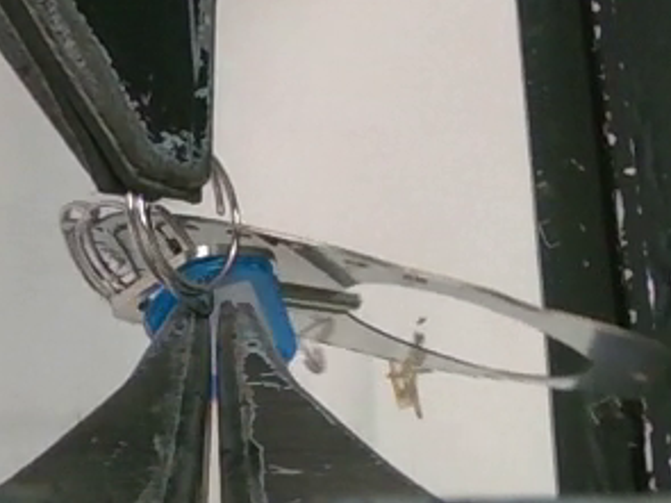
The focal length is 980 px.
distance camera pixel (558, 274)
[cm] 44.9 cm.
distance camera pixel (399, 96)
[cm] 49.3 cm.
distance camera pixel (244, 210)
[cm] 50.0 cm.
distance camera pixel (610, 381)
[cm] 43.1 cm.
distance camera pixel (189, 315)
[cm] 13.6 cm.
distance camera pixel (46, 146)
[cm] 54.9 cm.
